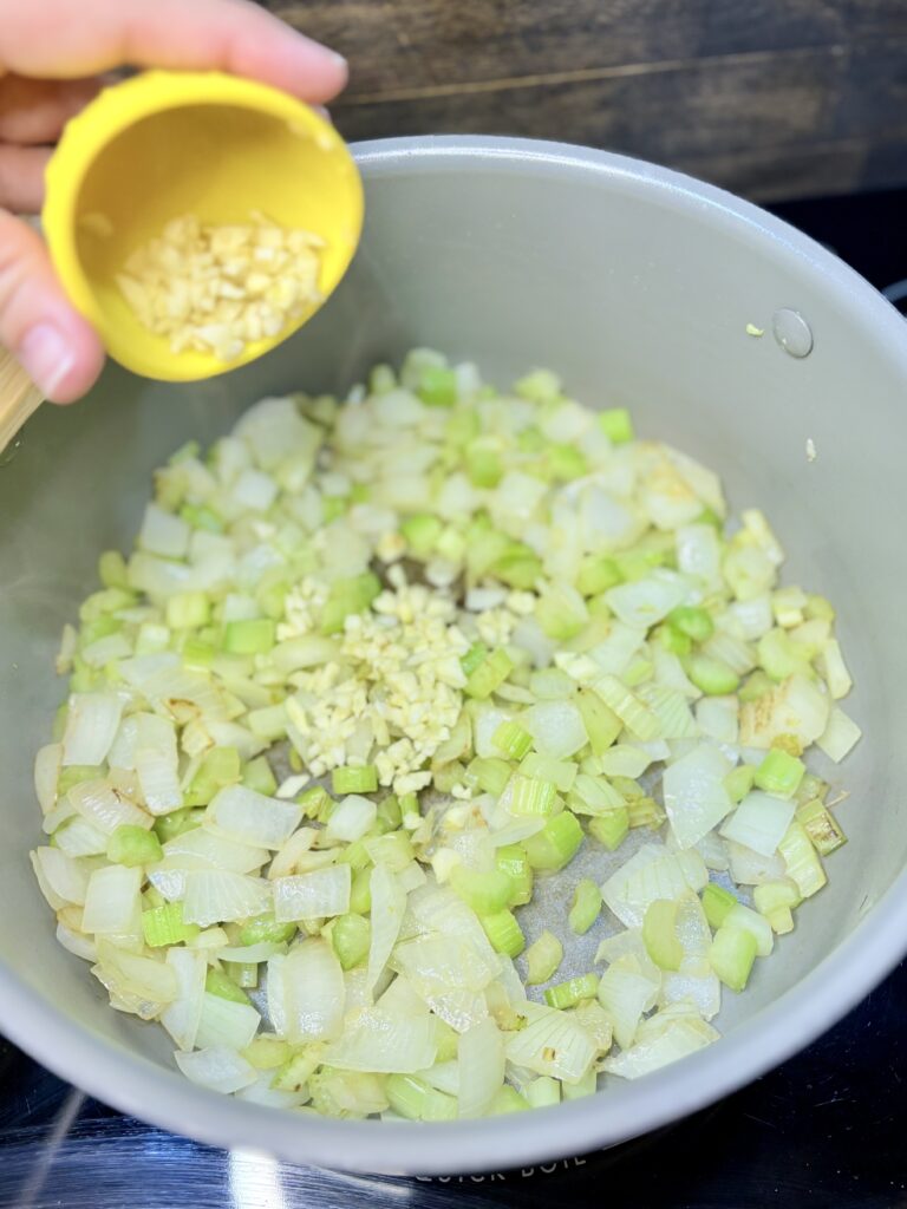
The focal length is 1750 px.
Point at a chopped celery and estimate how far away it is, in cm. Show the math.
Position in the image: (802, 860)
Opposite edges: (790, 825), (813, 894)
Size in the image = sqrt((813 - 790)^2 + (894 - 825)^2) = 73 px
True size: about 1.5 cm
Depth = focal length * true size / size in the image = 1750 * 1.5 / 73 = 36.0 cm
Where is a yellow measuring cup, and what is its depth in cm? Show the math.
Position in the image: (194, 175)
Opposite edges: (51, 250), (337, 135)
Size in the image = sqrt((337 - 51)^2 + (250 - 135)^2) = 308 px
True size: about 5.6 cm
Depth = focal length * true size / size in the image = 1750 * 5.6 / 308 = 31.8 cm
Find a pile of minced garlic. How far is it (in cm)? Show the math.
Position in the image: (222, 283)
Opposite edges: (123, 295), (317, 270)
Size in the image = sqrt((317 - 123)^2 + (295 - 270)^2) = 196 px
True size: about 3.7 cm
Depth = focal length * true size / size in the image = 1750 * 3.7 / 196 = 33.0 cm
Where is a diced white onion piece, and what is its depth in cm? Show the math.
Position in the image: (384, 919)
Opposite edges: (372, 987), (389, 869)
Size in the image = sqrt((389 - 372)^2 + (987 - 869)^2) = 119 px
True size: about 2.4 cm
Depth = focal length * true size / size in the image = 1750 * 2.4 / 119 = 35.3 cm
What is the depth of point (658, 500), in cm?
41.2
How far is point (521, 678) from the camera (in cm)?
39.4
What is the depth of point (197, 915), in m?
0.35
